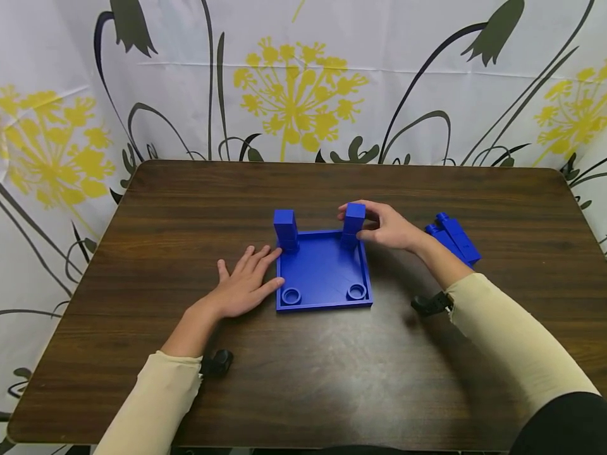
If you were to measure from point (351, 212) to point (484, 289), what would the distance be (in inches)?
8.99

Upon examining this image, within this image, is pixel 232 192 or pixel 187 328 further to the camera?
pixel 232 192

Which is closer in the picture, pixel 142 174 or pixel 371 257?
pixel 371 257

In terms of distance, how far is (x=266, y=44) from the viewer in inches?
21.49

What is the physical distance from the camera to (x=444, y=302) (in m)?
0.43

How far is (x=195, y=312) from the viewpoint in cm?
46.7

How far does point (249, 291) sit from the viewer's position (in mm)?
509

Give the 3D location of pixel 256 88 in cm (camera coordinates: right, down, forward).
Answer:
(-9.2, -30.3, 61.8)

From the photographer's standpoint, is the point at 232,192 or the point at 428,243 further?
the point at 232,192

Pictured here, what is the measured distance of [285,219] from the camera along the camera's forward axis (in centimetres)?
49.9

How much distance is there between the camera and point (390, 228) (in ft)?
1.54

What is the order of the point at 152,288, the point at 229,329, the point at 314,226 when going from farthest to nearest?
the point at 314,226, the point at 152,288, the point at 229,329

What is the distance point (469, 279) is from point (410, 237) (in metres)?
0.10

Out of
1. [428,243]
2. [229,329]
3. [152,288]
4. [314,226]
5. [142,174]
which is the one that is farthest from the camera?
[142,174]

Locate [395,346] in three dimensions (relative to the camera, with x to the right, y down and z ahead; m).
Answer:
(0.155, 0.222, 0.508)

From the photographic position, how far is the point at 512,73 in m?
0.54

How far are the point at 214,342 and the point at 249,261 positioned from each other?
15.8cm

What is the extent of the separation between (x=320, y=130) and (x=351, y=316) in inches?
17.32

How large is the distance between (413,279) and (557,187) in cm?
46.2

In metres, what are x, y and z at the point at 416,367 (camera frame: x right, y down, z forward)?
(0.184, 0.253, 0.487)

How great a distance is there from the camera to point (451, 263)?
42.4 cm

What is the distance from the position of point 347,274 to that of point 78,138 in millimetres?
564

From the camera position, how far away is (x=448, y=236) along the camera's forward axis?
1.918 ft
